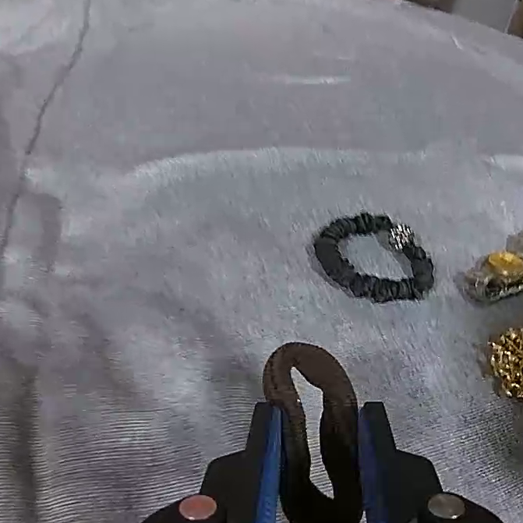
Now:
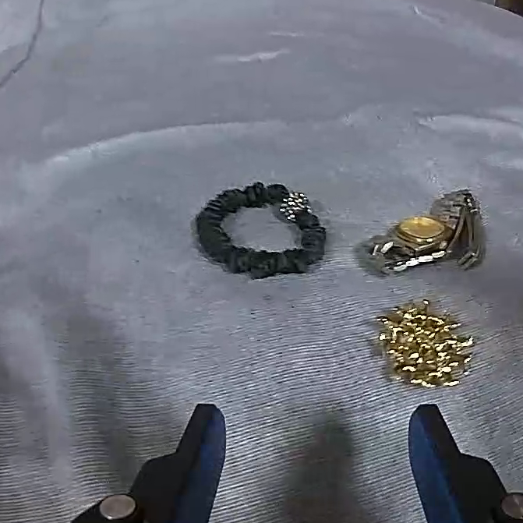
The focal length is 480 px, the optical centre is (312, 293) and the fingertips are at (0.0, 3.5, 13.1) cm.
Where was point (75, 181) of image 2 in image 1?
[163, 194]
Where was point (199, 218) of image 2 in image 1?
[317, 244]
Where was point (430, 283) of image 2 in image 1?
[518, 312]
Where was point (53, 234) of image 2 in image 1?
[153, 248]
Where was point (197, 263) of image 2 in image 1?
[320, 287]
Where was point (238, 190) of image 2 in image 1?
[349, 218]
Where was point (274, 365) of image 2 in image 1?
[408, 382]
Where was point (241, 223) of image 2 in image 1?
[353, 250]
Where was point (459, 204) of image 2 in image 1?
out of view
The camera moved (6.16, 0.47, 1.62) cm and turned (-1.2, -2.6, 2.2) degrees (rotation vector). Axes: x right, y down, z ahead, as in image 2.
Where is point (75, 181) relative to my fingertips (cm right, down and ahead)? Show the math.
Match in image 1: (163, 194)
Lens distortion: too large to triangulate
Estimated depth: about 23.6 cm
Right of the camera: about -13.1 cm
Down from the camera: about -6.2 cm
Offset = (right, down, depth) - fingertips = (-13.1, -6.2, 23.6) - (0.0, 3.5, 13.1) = (-13.1, -9.7, 10.5) cm
Would closing now pinch that exact spot? no
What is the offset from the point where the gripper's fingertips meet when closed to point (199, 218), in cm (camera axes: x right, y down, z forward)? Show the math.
Match in image 1: (317, 244)
Lens distortion: small
With the camera's turn undone = (317, 244) rotated by (1.2, 2.6, -2.2) degrees = (337, 233)
Shift in x = 337 - 199 = 138 px
Pixels from centre = 337 - 312 = 25 px
Depth = (focal length * move right - pixels from centre * move ahead) / shift = (480 * 6.16 - 25 * 1.62) / 138 = (2956.8 - 40.5) / 138 = 2916.3 / 138 = 21.1 cm
Right of the camera = (x - centre x) * depth / focal length = (199 - 312) * 21.1 / 480 = -5.0 cm
Down from the camera = (y - centre y) * depth / focal length = (218 - 293) * 21.1 / 480 = -3.3 cm
Offset = (right, down, depth) - fingertips = (-5.0, -3.3, 21.1) - (0.0, 3.5, 13.1) = (-5.0, -6.8, 8.0) cm
Would closing now pinch that exact spot? no
